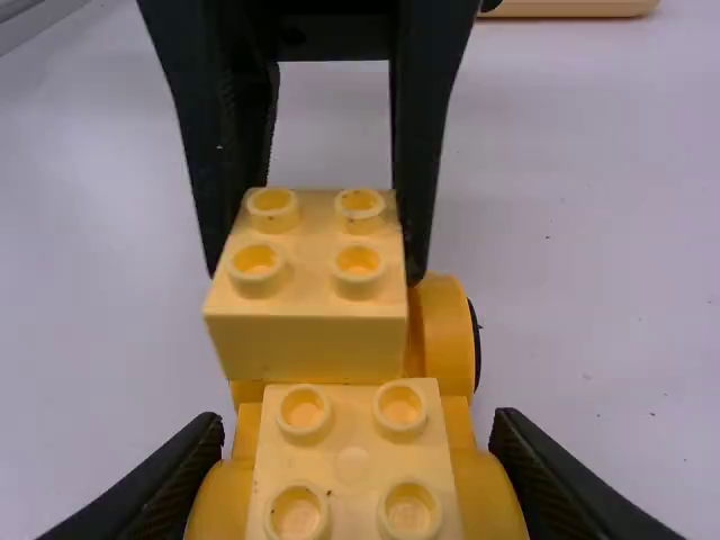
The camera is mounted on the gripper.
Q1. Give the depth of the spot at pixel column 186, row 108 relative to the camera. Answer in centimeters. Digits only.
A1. 7.7

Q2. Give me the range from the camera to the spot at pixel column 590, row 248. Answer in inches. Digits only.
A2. 6.2

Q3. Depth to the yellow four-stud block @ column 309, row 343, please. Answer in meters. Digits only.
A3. 0.074

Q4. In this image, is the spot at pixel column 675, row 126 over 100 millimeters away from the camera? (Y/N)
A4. Y

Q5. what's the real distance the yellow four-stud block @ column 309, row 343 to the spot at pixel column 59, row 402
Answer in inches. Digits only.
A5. 3.6

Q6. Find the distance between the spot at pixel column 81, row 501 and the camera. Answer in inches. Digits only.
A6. 4.0

